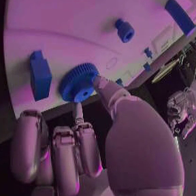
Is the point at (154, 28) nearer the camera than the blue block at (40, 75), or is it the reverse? Looks like the blue block at (40, 75).
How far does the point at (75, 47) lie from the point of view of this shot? Roughly 0.089 metres from the viewpoint.
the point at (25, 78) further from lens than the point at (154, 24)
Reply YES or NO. NO
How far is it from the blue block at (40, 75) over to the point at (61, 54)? It's about 0.035 metres.
